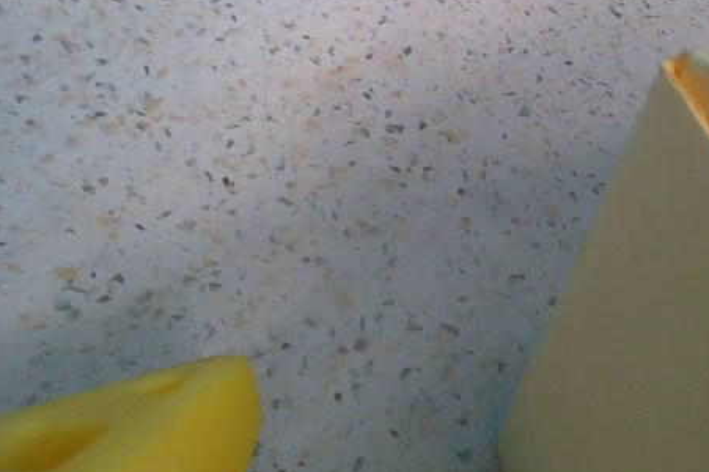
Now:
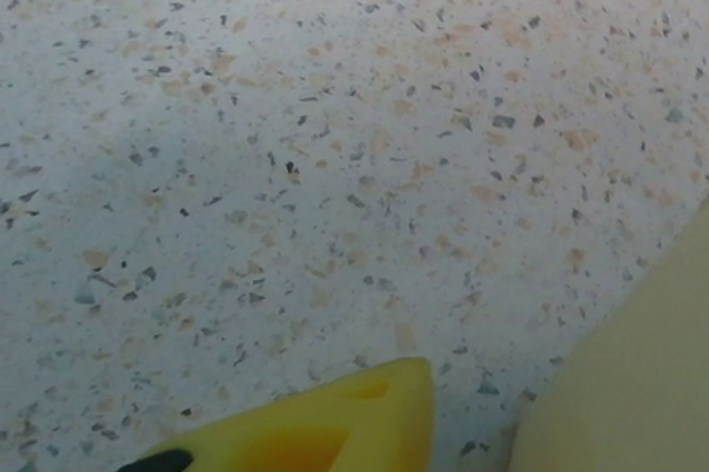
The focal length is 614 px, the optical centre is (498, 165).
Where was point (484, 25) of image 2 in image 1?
[368, 57]
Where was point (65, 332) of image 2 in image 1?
[50, 336]
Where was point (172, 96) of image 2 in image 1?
[111, 135]
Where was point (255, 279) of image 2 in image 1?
[212, 271]
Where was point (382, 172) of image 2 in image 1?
[304, 176]
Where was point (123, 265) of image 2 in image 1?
[93, 275]
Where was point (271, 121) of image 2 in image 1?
[203, 147]
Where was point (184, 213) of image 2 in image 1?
[140, 227]
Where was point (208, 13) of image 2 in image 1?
[131, 65]
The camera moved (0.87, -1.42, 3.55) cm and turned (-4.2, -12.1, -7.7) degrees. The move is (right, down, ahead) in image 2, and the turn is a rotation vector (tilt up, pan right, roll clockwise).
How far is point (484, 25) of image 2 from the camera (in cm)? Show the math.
Same point in image 1: (368, 57)
Lens distortion: small
Corrected for the turn = (368, 57) rotated by (4.2, 12.1, 7.7) degrees = (517, 5)
Disparity in x = 517 - 484 = 33 px
Pixels from centre = 517 - 498 = 19 px
Depth = (focal length * move right - pixels from centre * move ahead) / disparity = (614 * 0.87 - 19 * 3.55) / 33 = (534.18 - 67.45) / 33 = 466.73 / 33 = 14.1 cm
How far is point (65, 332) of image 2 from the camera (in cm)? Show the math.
Same point in image 1: (50, 336)
Lens distortion: small
Corrected for the turn = (50, 336) rotated by (4.2, 12.1, 7.7) degrees = (216, 226)
Disparity in x = 216 - 65 = 151 px
Pixels from centre = 216 - 498 = -282 px
Depth = (focal length * move right - pixels from centre * move ahead) / disparity = (614 * 0.87 - (-282) * 3.55) / 151 = (534.18 - (-1001.1)) / 151 = 1535.28 / 151 = 10.2 cm
